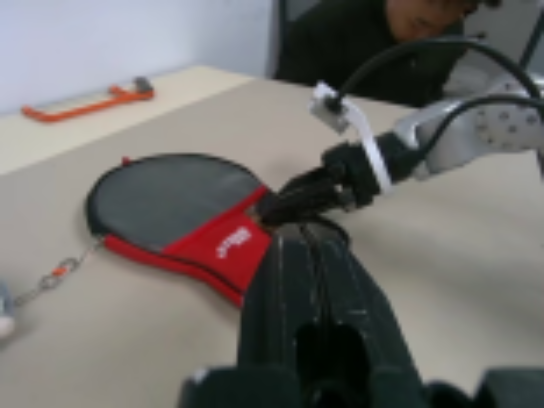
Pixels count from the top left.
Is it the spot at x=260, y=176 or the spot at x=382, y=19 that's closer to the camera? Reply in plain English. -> The spot at x=260, y=176, it seems.
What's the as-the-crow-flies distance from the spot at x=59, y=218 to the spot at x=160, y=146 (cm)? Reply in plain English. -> 18.9 cm or so.
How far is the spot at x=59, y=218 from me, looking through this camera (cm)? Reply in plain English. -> Roughly 33.0 cm.
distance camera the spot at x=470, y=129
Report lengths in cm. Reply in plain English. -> I'd say 26.9 cm.
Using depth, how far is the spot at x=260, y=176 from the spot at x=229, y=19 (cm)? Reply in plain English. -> Roughly 79.0 cm.
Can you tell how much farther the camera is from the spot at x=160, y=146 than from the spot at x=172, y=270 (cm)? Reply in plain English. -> Roughly 20.3 cm farther from the camera.
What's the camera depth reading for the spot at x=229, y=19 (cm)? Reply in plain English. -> The depth is 100.5 cm.
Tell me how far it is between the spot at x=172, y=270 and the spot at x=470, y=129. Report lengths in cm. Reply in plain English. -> About 27.0 cm.
